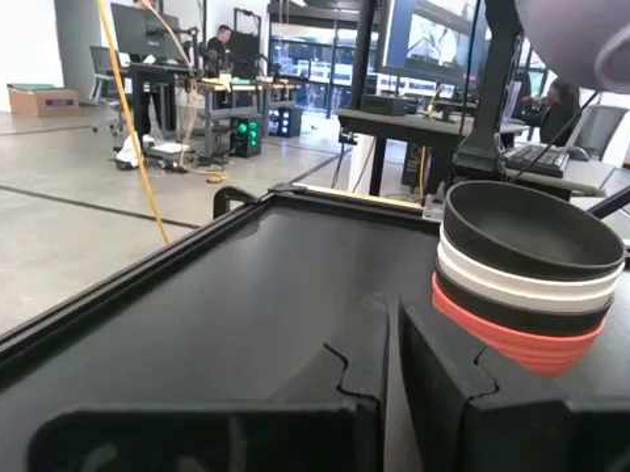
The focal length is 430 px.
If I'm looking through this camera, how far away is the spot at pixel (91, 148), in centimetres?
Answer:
501.5
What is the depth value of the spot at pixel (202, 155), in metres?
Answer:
4.897
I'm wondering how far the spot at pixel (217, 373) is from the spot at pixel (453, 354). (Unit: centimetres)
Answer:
32.6
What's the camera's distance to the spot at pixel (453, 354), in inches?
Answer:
2.7
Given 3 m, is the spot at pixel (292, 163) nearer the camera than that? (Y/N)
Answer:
N
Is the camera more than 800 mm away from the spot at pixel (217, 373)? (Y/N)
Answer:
N
